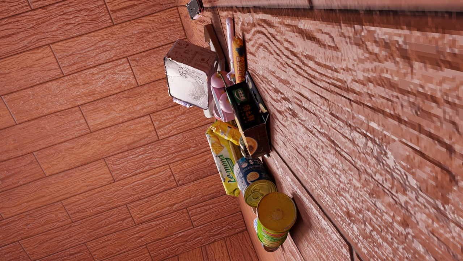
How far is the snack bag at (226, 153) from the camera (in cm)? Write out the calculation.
Edges: (219, 120), (232, 195)
Physical size across the view ≈ 25.1 cm
Size in the image = √((232 - 219)² + (195 - 120)²) = 76 px
Focal length ≈ 330 px
Distance = focal length × physical size / size in the image = 330 × 25.1 / 76 = 109.0 cm
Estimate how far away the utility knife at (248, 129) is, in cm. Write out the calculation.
Edges: (239, 83), (265, 154)
Physical size across the view ≈ 16.7 cm
Size in the image = √((265 - 239)² + (154 - 83)²) = 76 px
Distance = focal length × physical size / size in the image = 330 × 16.7 / 76 = 72.5 cm
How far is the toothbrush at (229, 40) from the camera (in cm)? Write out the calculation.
Edges: (229, 17), (231, 80)
Physical size across the view ≈ 12.8 cm
Size in the image = √((231 - 229)² + (80 - 17)²) = 63 px
Distance = focal length × physical size / size in the image = 330 × 12.8 / 63 = 67.0 cm
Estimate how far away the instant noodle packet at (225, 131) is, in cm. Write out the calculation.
Edges: (210, 126), (239, 141)
Physical size across the view ≈ 9.2 cm
Size in the image = √((239 - 210)² + (141 - 126)²) = 33 px
Distance = focal length × physical size / size in the image = 330 × 9.2 / 33 = 92.0 cm
